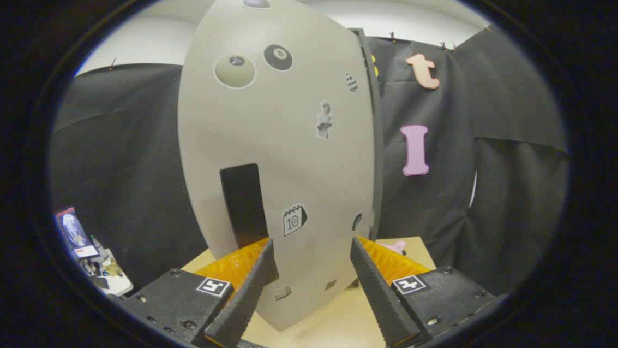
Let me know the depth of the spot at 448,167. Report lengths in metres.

0.791

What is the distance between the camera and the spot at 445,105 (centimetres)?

70.5

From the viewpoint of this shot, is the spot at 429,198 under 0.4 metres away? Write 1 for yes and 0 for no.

0

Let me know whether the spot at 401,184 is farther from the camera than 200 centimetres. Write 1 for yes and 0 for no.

0

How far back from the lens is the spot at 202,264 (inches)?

25.3

